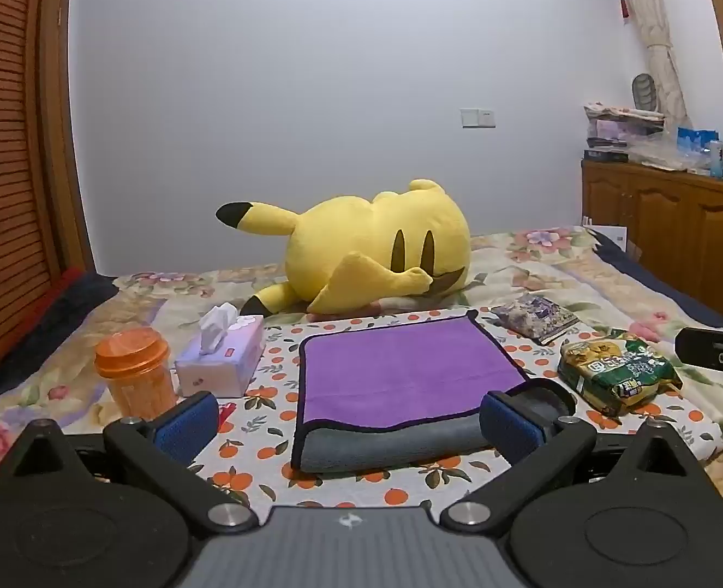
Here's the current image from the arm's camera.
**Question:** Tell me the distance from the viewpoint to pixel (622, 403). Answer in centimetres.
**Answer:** 38.1 centimetres from the camera.

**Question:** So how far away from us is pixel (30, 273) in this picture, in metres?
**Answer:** Roughly 0.714 metres from the viewpoint.

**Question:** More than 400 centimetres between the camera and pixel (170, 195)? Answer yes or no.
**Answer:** no

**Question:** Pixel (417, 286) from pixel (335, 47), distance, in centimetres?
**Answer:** It's about 141.0 centimetres.

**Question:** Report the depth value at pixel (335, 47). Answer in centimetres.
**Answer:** Close to 161.3 centimetres.

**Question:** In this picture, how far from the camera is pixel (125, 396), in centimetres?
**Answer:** Roughly 34.7 centimetres.

